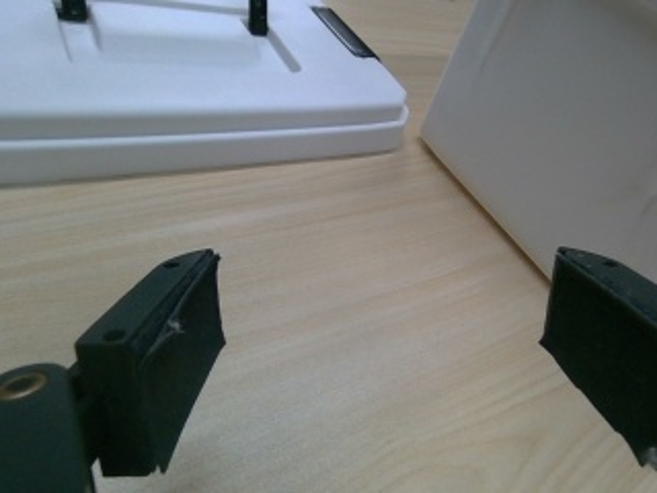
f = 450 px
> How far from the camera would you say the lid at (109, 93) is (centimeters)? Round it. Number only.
20
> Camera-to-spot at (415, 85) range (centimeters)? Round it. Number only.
35
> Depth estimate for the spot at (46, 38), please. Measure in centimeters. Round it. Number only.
21
